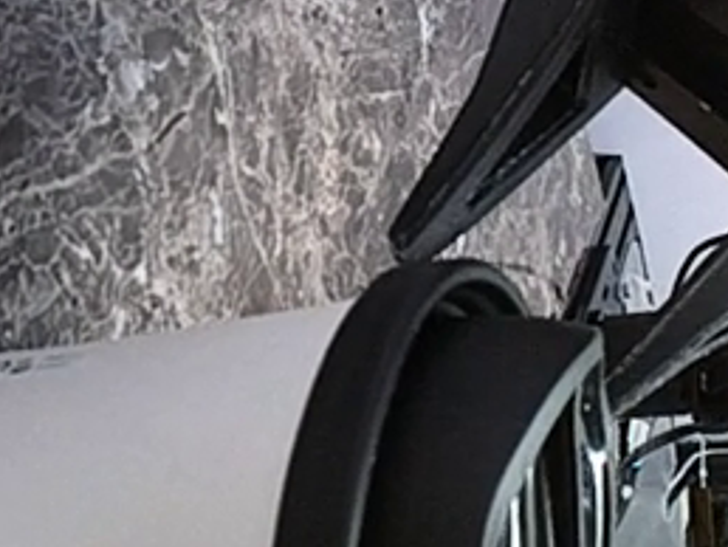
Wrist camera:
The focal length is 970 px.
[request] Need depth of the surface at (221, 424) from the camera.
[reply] 12.2 cm
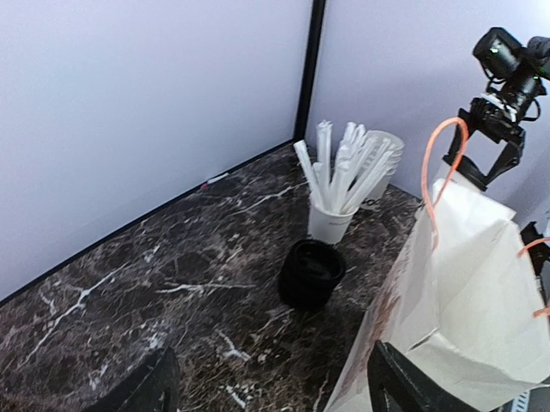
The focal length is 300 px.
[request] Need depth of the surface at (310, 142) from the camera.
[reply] 100.4 cm
